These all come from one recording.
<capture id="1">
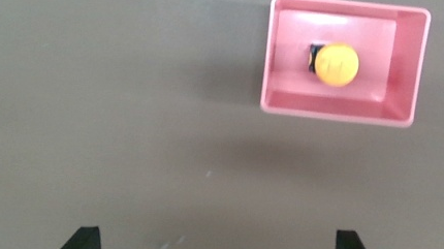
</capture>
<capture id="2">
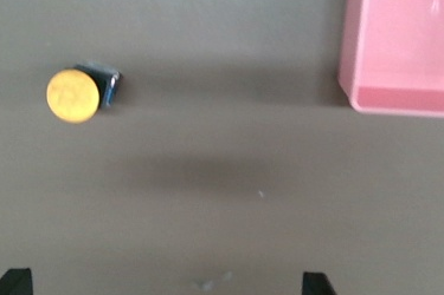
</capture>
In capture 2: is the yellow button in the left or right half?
left
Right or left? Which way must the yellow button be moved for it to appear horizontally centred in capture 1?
left
